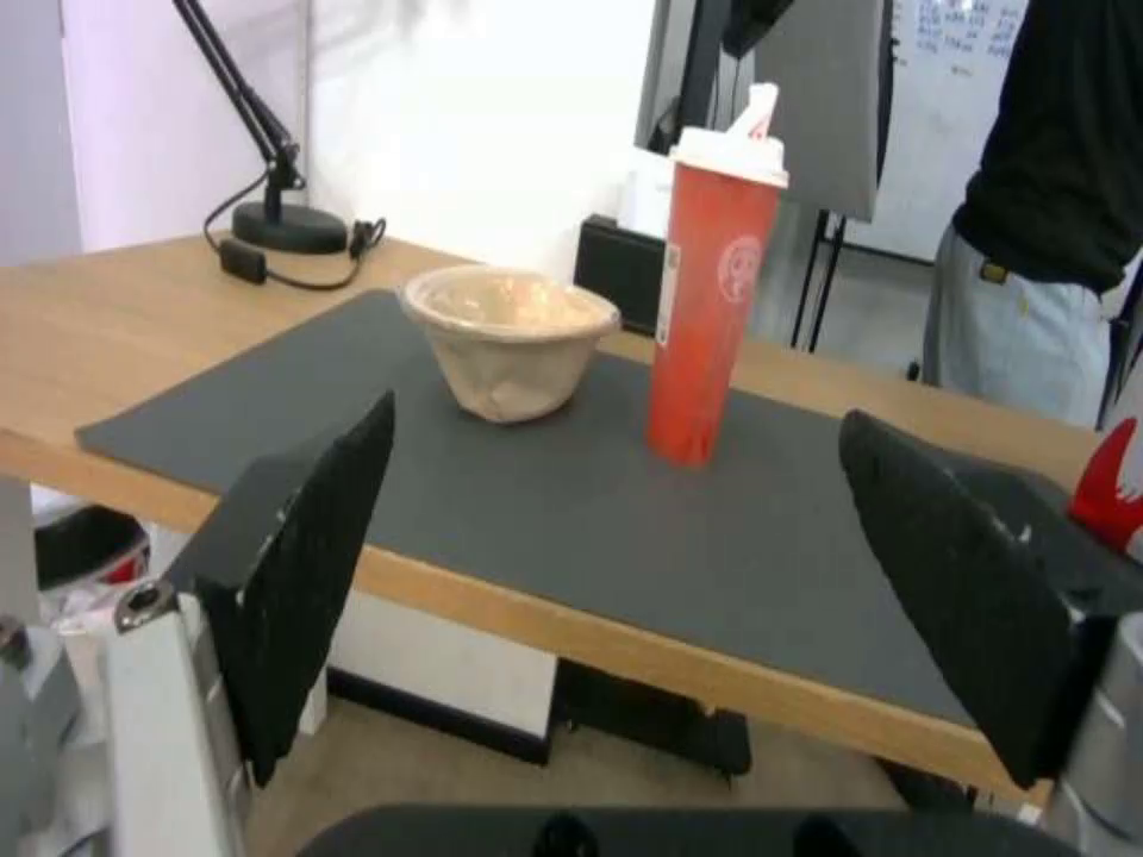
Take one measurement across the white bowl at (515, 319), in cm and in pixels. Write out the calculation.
True size ≈ 13.8 cm
Edge pixels: (484, 265), (564, 401)
Apparent size = √((564 − 484)² + (401 − 265)²) = 158 px
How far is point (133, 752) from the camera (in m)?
0.061
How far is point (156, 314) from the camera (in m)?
0.487
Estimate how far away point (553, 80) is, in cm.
85.6
